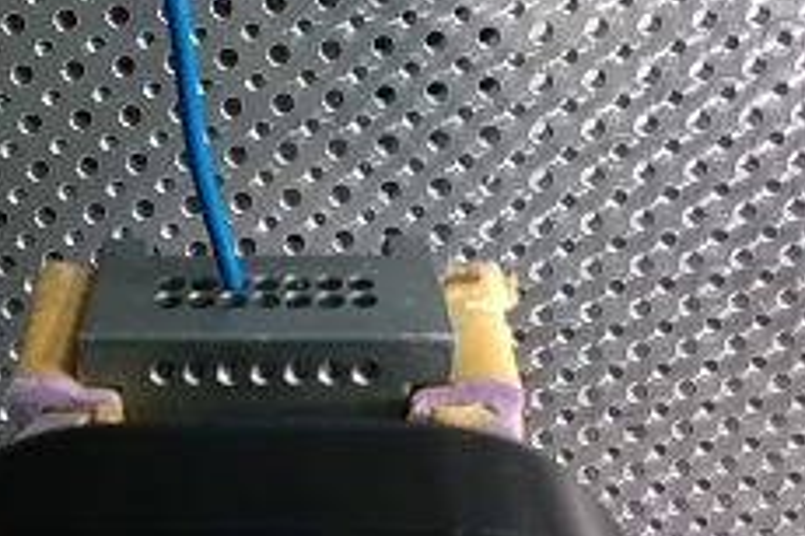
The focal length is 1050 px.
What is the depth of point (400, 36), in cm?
40.1
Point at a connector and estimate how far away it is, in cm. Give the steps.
Position in the image: (271, 352)
Endpoints: (71, 329), (453, 329)
Size in the image = 453 - 71 = 382 px
Physical size: about 4.1 cm
Distance from the camera = focal length * physical size / size in the image = 1050 * 4.1 / 382 = 11.3 cm
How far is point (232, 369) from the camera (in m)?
0.112
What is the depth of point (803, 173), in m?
0.418
